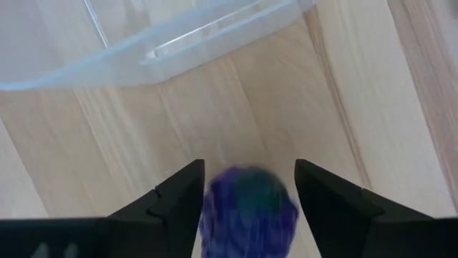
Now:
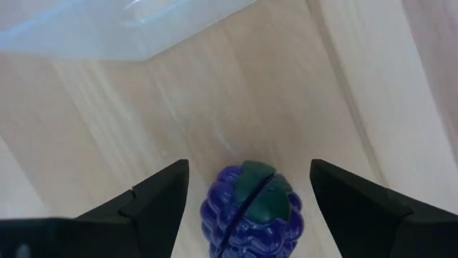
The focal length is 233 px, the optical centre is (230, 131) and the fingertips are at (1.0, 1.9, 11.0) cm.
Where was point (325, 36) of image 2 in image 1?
[326, 69]
